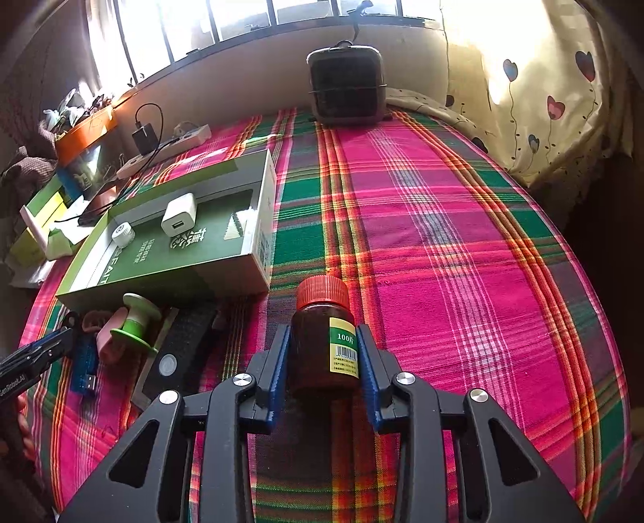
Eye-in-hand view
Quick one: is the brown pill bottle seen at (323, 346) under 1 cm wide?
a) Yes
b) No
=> b
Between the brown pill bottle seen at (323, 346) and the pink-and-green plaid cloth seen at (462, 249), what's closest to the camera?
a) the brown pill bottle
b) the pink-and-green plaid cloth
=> a
